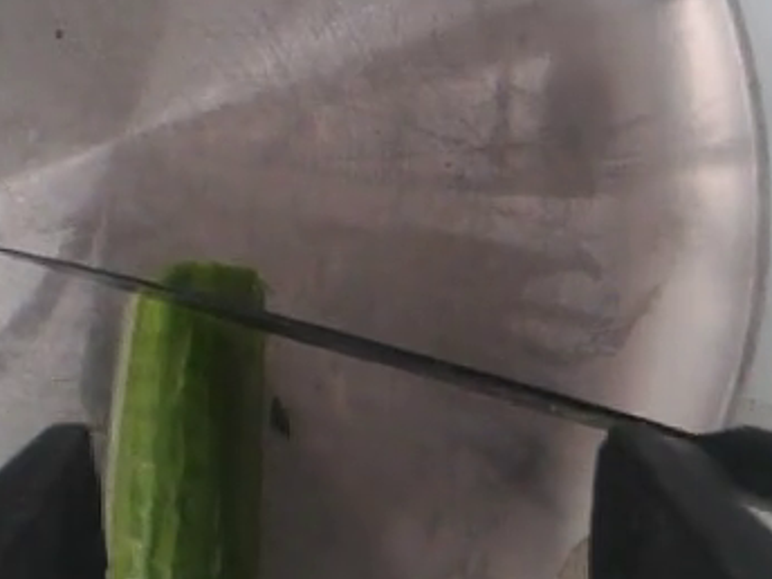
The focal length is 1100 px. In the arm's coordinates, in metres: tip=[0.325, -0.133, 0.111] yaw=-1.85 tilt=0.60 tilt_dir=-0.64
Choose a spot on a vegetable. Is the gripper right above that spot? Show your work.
Vegetable: pixel (178, 555)
Going straight down, the gripper lands at: (254, 480)
Error right in the image ≈ -0.012 m
Error up in the image ≈ -0.011 m
Image right, in the arm's axes = (cos(yaw), sin(yaw)) = (cos(-1.85), sin(-1.85)) = (-0.276, -0.961)
Image up, in the arm's axes = (-sin(yaw), cos(yaw)) = (0.961, -0.276)
Move = error right × image right + error up × image up = -0.012 × (-0.276, -0.961) + (-0.011) × (0.961, -0.276) = (-0.007, 0.015) m
New position = tip + move = (0.325, -0.133) + (-0.007, 0.015) = (0.318, -0.118) m
Length of the move = √((-0.007)² + 0.015²) = 0.017 m
Lined up (within 0.02 m)? 0.017 < 0.02, so yes
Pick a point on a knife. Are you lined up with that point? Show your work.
Knife: pixel (407, 362)
Going straight down, the gripper lands at: (254, 480)
Error right in the image ≈ 0.032 m
Error up in the image ≈ 0.020 m
Image right, in the arm's axes = (cos(yaw), sin(yaw)) = (cos(-1.85), sin(-1.85)) = (-0.276, -0.961)
Image up, in the arm's axes = (-sin(yaw), cos(yaw)) = (0.961, -0.276)
Move = error right × image right + error up × image up = 0.032 × (-0.276, -0.961) + 0.020 × (0.961, -0.276) = (0.010, -0.036) m
New position = tip + move = (0.325, -0.133) + (0.010, -0.036) = (0.335, -0.169) m
Length of the move = √(0.010² + (-0.036)²) = 0.037 m
Lined up (within 0.02 m)? 0.037 ≥ 0.02, so no
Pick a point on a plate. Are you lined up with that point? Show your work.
Plate: pixel (362, 16)
Going straight down, the gripper lands at: (254, 480)
Error right in the image ≈ 0.023 m
Error up in the image ≈ 0.088 m
Image right, in the arm's axes = (cos(yaw), sin(yaw)) = (cos(-1.85), sin(-1.85)) = (-0.276, -0.961)
Image up, in the arm's axes = (-sin(yaw), cos(yaw)) = (0.961, -0.276)
Move = error right × image right + error up × image up = 0.023 × (-0.276, -0.961) + 0.088 × (0.961, -0.276) = (0.078, -0.046) m
New position = tip + move = (0.325, -0.133) + (0.078, -0.046) = (0.403, -0.179) m
Length of the move = √(0.078² + (-0.046)²) = 0.091 m
Lined up (within 0.02 m)? 0.091 ≥ 0.02, so no
